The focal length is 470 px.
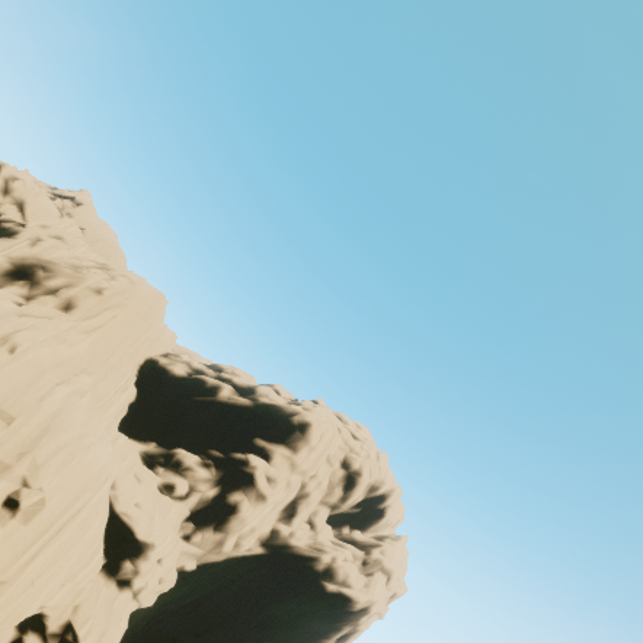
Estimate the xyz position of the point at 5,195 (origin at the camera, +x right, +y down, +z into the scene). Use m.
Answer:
(-24.89, -9.75, 36.18)

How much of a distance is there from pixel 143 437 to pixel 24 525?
14466 millimetres

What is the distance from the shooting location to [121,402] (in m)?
31.8

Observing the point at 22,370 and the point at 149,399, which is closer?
the point at 22,370

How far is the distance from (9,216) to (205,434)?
2192cm

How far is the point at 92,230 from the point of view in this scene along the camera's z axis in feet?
158

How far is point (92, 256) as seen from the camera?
35.6m

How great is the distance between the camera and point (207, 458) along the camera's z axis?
33359 millimetres

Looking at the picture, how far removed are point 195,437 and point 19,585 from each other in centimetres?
1733

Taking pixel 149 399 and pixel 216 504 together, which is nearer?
pixel 216 504

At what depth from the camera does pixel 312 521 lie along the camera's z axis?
40.0 meters

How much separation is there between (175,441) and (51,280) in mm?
14251

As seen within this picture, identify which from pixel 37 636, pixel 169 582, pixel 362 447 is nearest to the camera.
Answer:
pixel 37 636

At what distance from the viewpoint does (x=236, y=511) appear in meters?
33.1

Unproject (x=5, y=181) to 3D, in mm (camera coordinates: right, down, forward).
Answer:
(-25215, -11028, 36684)

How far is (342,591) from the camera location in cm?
3772

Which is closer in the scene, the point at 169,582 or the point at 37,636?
the point at 37,636

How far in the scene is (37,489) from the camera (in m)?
19.2

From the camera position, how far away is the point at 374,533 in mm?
45466

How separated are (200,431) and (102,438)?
10979 mm

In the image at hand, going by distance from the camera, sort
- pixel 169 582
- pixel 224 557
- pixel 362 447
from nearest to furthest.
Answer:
pixel 169 582 → pixel 224 557 → pixel 362 447

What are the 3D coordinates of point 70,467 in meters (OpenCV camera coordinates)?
(-11.59, 6.77, 20.83)

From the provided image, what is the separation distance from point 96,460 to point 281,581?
22.1 m
